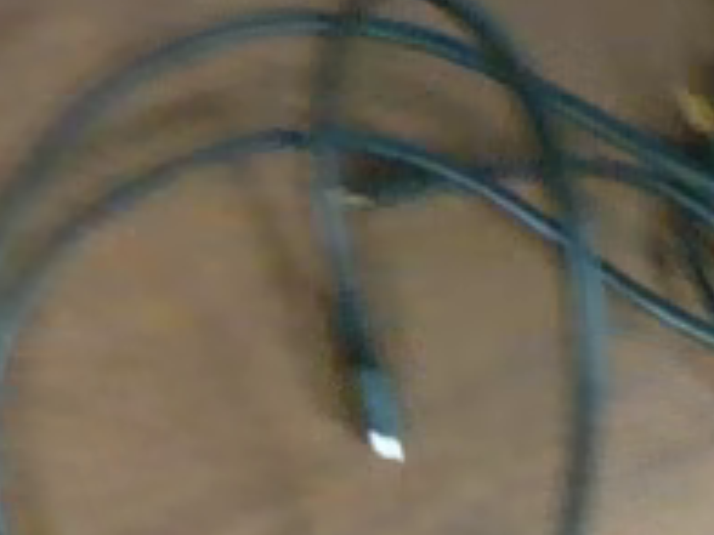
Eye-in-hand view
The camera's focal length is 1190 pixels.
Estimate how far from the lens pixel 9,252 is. Roughly 324 mm.
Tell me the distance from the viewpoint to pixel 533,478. It's roughly 324 mm from the lens.
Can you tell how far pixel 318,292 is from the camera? Around 328 mm.
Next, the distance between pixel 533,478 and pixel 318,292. Close to 78 mm.
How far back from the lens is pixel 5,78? Estimated at 330 mm.
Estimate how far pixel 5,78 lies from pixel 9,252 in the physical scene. Roughly 47 mm in a straight line.
